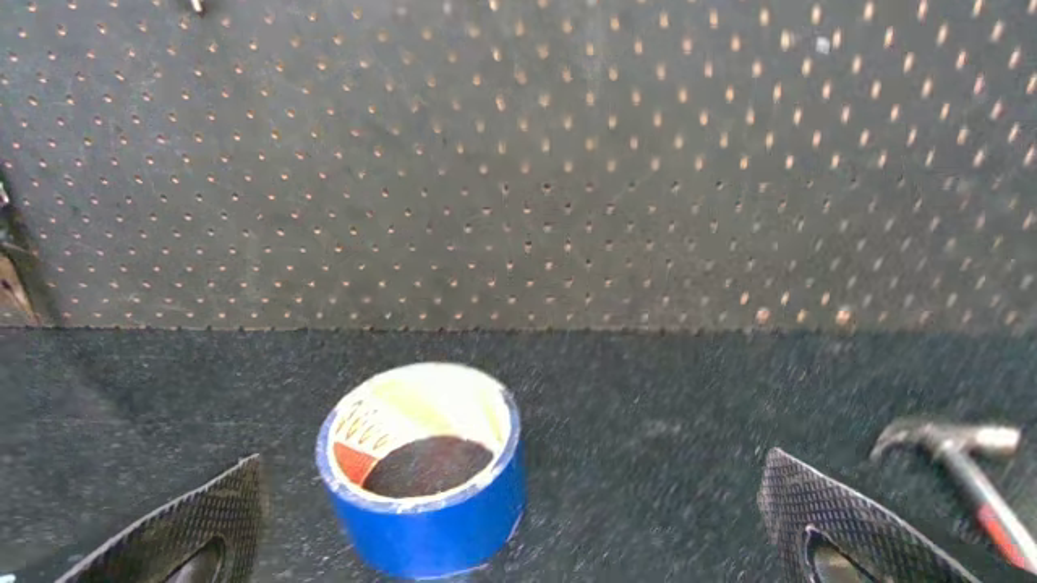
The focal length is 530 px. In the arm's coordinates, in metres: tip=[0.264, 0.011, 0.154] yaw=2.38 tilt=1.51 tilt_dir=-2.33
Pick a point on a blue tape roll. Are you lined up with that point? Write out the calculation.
Blue tape roll: pixel (423, 470)
Where the gripper would land if it went straight down: below the picture
Offset right in the picture ≈ -0.057 m
Offset up in the picture ≈ 0.119 m
Picture right, in the arm's axes = (cos(yaw), sin(yaw)) = (cos(2.38), sin(2.38)) = (-0.724, 0.690)
Picture up, in the arm's axes = (-sin(yaw), cos(yaw)) = (-0.690, -0.724)
Move = offset right × picture right + offset up × picture up = -0.057 × (-0.724, 0.690) + 0.119 × (-0.690, -0.724) = (-0.041, -0.125) m
Goal = tip + move = (0.264, 0.011) + (-0.041, -0.125) = (0.223, -0.114) m
Distance to move = √((-0.041)² + (-0.125)²) = 0.132 m
Lined up (within 0.02 m)? 0.132 ≥ 0.02, so no
